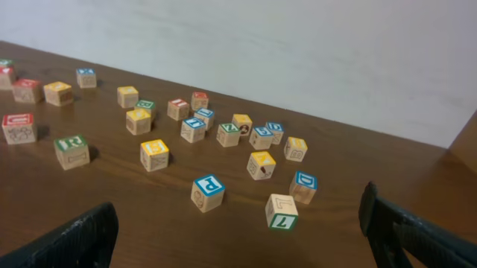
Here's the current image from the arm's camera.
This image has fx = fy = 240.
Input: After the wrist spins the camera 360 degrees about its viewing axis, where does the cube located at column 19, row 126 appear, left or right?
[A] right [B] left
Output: [B]
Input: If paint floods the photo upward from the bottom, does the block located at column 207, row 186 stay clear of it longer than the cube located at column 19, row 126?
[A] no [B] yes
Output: [A]
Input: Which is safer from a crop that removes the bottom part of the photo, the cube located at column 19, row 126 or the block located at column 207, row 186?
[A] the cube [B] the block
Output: [A]
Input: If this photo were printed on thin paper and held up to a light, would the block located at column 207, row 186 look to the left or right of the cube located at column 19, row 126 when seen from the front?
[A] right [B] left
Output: [A]
